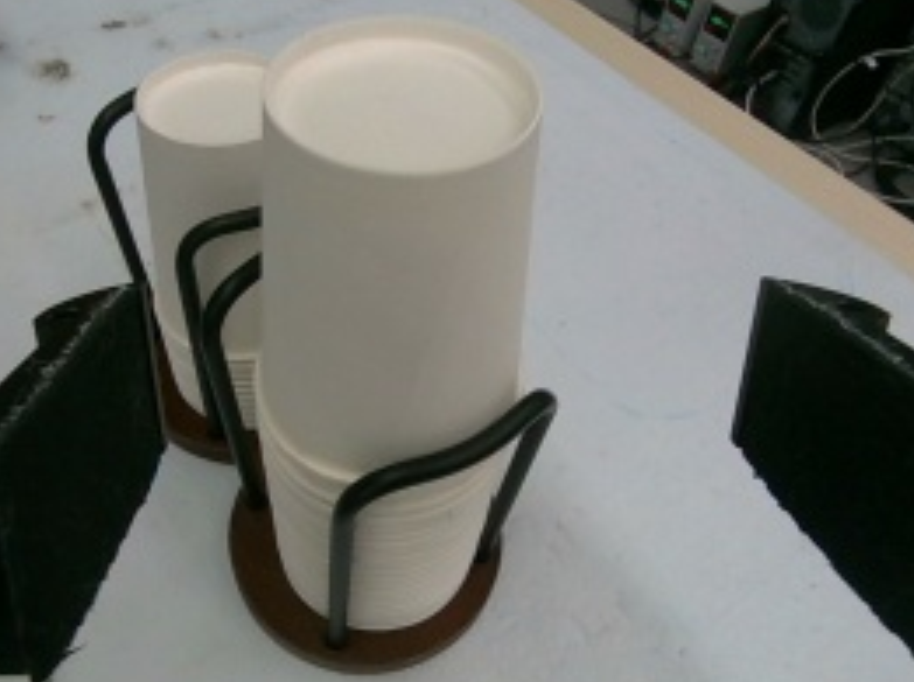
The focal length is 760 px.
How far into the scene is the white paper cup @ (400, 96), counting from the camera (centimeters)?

14.8 centimeters.

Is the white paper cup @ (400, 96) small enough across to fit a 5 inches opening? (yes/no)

Yes.

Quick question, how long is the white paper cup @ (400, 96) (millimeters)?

102 millimeters.

